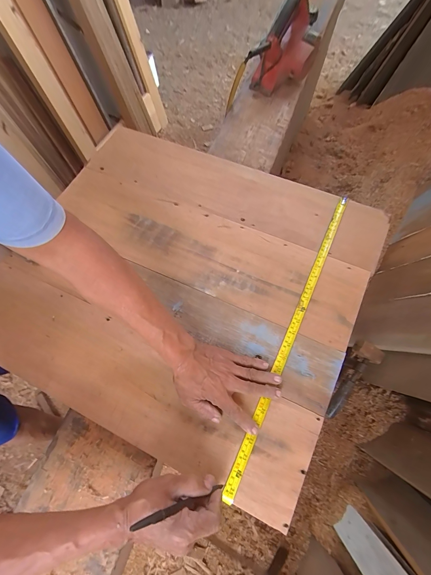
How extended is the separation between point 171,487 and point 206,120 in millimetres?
2059

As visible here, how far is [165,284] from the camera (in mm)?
526

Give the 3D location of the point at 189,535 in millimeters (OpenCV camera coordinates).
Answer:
(-31, 296, 260)

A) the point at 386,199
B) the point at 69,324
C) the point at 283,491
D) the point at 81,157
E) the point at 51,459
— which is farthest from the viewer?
the point at 81,157

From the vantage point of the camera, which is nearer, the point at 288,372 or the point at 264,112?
the point at 288,372

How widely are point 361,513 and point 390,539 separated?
0.08 m

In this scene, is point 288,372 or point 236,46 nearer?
point 288,372

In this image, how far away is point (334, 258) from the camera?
1.834 feet

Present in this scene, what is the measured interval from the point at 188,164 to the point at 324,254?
39.1 cm

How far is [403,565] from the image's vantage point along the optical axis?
418 mm

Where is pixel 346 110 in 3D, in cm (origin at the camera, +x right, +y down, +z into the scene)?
(75.3, -97.5, 170.3)

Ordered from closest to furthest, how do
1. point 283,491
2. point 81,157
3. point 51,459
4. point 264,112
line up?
point 283,491 → point 51,459 → point 264,112 → point 81,157

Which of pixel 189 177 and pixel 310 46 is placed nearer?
pixel 189 177

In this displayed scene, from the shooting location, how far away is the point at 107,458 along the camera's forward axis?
39.0cm

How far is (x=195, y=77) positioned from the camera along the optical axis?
2.10 meters

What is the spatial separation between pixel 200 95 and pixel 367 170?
4.406ft

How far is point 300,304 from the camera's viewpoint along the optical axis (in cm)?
50.2

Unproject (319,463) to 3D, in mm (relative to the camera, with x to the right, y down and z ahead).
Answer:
(305, 525, 687)

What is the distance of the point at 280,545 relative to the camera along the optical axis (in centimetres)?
57.9

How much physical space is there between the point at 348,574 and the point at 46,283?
35.95 inches

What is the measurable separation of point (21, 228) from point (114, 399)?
29.0 cm

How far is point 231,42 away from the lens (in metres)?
2.27

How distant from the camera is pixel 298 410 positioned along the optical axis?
40.3 centimetres
